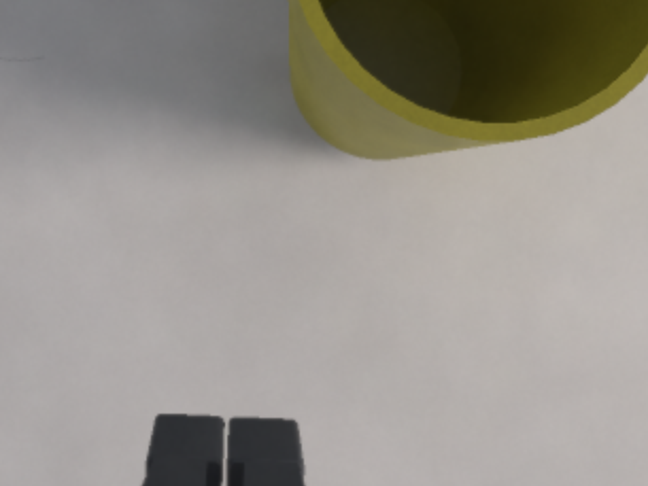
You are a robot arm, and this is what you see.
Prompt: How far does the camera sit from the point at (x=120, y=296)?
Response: Approximately 25.5cm.

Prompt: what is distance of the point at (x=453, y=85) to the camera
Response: Approximately 26.5cm.

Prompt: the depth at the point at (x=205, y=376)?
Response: Approximately 25.7cm.

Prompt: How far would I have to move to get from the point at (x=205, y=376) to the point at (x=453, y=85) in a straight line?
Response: Approximately 9.8cm.

